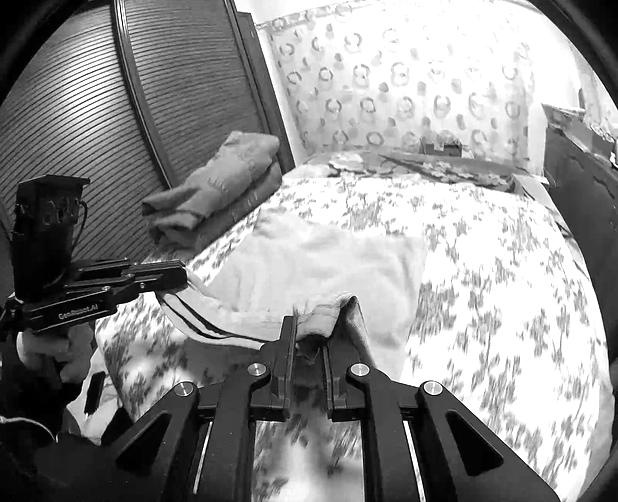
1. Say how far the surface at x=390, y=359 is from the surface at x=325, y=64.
Roughly 2.31 metres in a straight line.
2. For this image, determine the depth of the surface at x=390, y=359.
About 0.17 metres from the camera.
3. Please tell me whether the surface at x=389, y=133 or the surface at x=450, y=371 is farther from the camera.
The surface at x=389, y=133 is farther.
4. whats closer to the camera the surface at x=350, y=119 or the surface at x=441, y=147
Should be the surface at x=441, y=147.
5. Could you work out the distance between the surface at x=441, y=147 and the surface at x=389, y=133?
About 0.50 metres apart.
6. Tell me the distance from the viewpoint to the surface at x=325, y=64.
Approximately 1.56 metres.
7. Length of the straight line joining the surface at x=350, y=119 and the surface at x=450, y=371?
~2.21 metres
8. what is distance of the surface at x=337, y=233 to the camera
About 0.28 metres from the camera.
